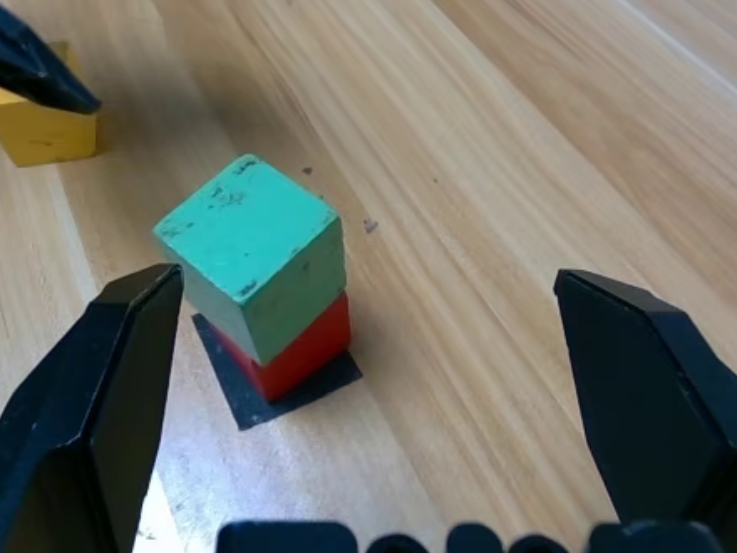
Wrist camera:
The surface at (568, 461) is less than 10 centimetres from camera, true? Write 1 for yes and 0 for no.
0

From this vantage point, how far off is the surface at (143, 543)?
It's roughly 21.5 centimetres from the lens.

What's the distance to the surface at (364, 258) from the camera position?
27.1 centimetres, roughly.

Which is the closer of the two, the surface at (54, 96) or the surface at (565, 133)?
The surface at (54, 96).

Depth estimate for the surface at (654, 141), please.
Approximately 29.9 centimetres.

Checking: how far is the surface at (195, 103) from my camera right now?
I'd estimate 32.1 centimetres.

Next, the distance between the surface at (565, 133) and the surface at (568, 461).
Looks like 15.0 centimetres.

